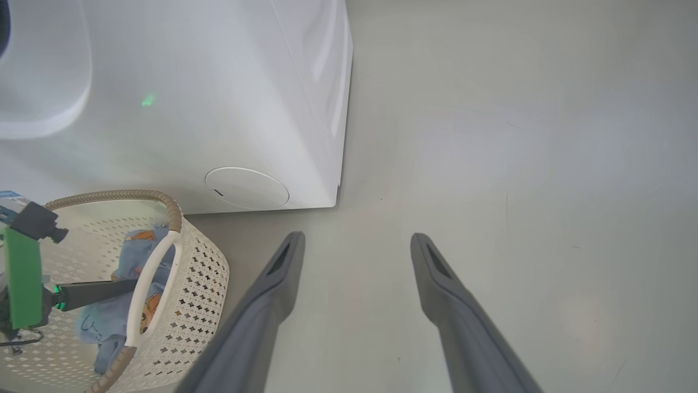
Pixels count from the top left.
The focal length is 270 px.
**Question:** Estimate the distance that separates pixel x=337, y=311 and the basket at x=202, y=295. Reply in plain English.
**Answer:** It's about 162 mm.

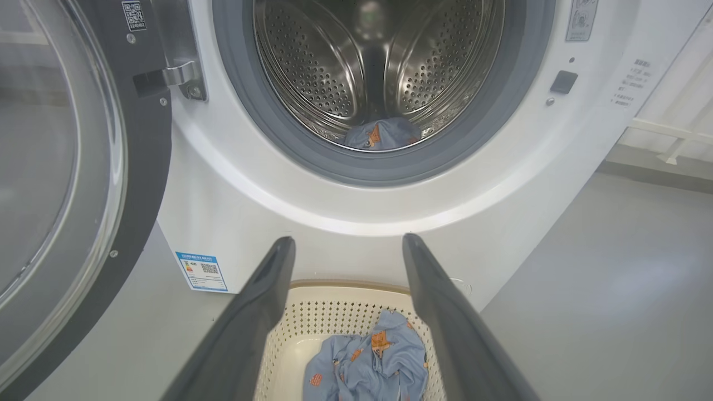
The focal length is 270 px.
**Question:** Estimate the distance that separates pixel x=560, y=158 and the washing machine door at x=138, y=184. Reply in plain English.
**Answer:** It's about 463 mm.

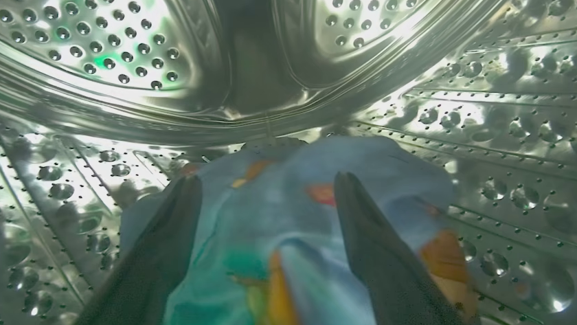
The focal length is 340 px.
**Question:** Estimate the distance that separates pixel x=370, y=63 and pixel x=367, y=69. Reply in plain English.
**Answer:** It's about 6 mm.

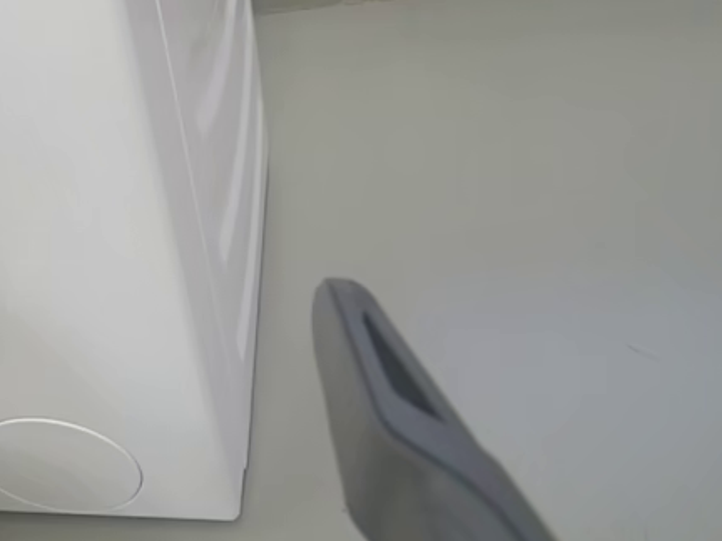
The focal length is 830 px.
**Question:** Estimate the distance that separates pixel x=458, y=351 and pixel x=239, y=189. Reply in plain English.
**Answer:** It's about 204 mm.

